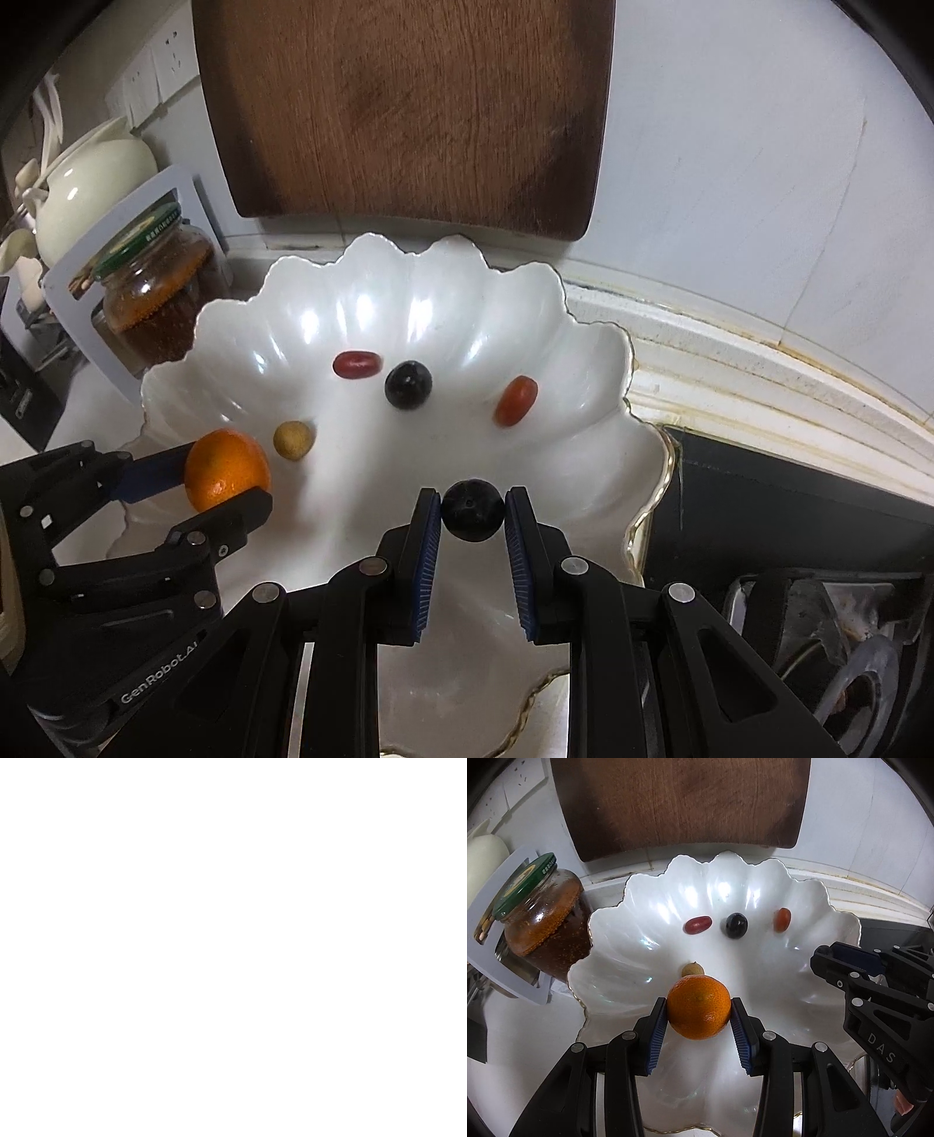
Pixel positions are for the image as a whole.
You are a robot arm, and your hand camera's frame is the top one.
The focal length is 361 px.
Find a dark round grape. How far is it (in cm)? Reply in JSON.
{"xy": [472, 509], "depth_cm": 11.3}
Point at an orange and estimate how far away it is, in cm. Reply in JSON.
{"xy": [226, 470], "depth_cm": 12.4}
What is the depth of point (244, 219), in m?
0.27
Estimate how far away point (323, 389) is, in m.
0.23
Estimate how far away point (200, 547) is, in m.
0.08
